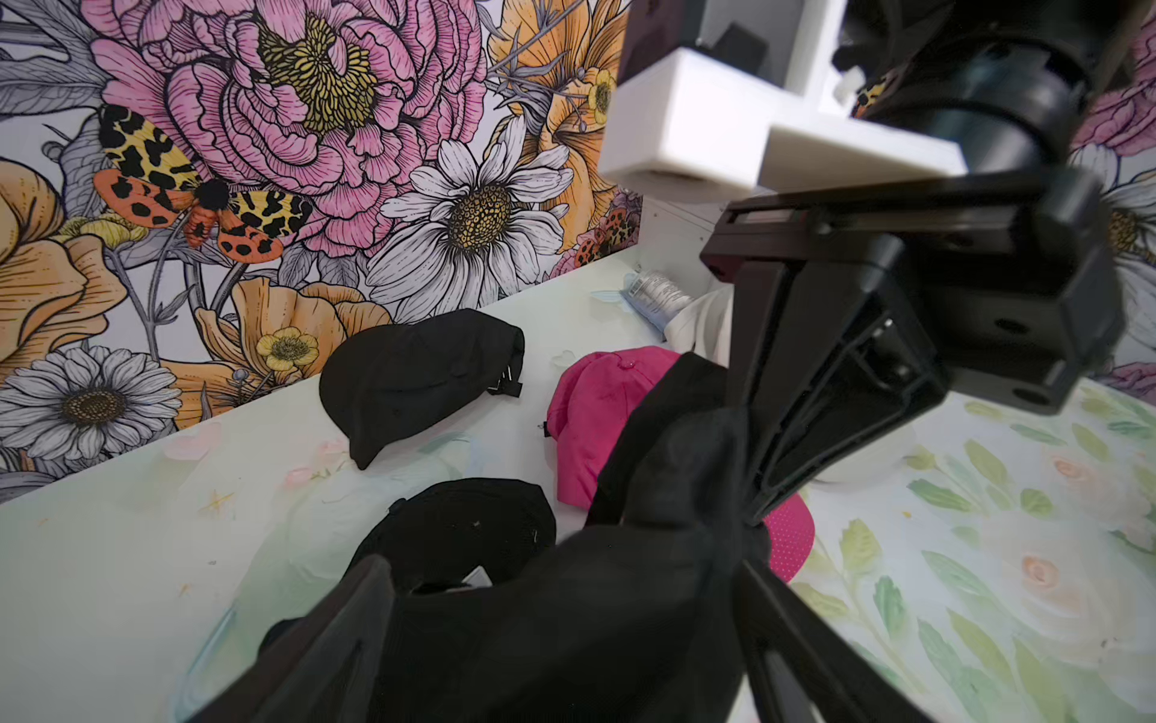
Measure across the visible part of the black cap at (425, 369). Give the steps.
True size ≈ 23.1 cm
Edges: (329, 415), (515, 327)
Size in pixels = √((515 - 329)² + (415 - 327)²) = 206 px
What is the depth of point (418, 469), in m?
0.42
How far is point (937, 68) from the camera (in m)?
0.14
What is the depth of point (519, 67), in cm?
51.2
